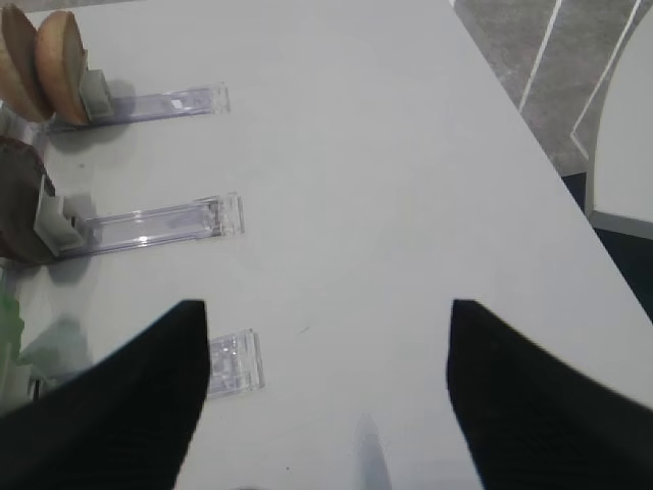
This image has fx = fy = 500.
Prompt: Give the along-axis distance from the fingertip plane to the patties at (15, 200).
Options: 79 millimetres | 166 millimetres
Response: 166 millimetres

Prompt: Is the patties at (15, 200) to your left, gripper-wise?
Options: Yes | No
Response: Yes

